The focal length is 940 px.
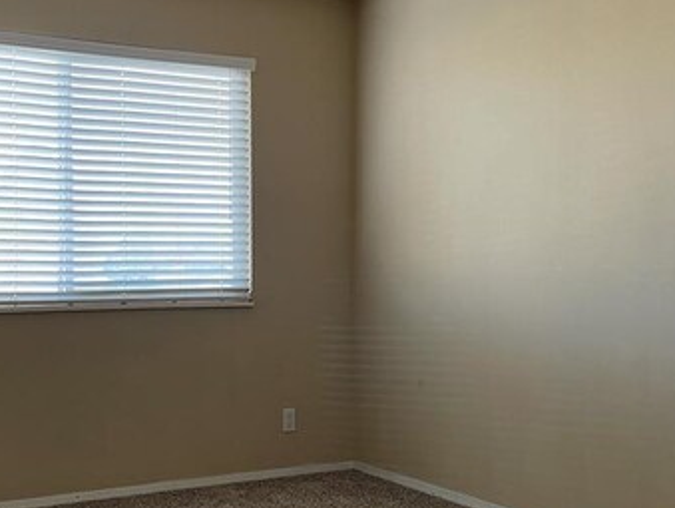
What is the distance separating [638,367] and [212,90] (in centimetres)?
245

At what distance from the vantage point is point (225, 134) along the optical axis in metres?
4.79

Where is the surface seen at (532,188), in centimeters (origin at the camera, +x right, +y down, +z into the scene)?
(82, -28, 406)

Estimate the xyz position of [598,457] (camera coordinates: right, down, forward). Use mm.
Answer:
(1015, 795, 3729)

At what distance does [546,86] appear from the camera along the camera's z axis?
13.2 ft

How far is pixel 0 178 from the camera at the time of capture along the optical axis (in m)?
4.13

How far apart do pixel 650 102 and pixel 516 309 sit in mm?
1044

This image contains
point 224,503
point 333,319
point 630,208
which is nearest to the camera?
point 630,208

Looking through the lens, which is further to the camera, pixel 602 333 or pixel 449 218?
pixel 449 218

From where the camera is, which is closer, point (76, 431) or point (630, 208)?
point (630, 208)

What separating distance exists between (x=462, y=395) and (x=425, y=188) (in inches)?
40.5

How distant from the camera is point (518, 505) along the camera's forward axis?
4087 mm

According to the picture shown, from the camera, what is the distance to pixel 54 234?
4278 mm

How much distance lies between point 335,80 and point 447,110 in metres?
0.83

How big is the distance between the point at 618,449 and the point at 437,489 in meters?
1.13

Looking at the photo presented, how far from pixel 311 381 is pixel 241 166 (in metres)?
1.20

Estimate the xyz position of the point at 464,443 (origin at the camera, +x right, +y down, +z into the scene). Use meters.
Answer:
(0.59, 0.87, 4.37)

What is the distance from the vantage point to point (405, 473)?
4.76 m

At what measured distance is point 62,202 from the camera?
14.1 ft

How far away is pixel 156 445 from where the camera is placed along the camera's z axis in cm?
450

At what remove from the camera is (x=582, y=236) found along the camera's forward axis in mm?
3814

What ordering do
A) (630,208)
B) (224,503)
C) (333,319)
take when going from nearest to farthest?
(630,208), (224,503), (333,319)

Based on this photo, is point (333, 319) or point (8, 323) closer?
point (8, 323)
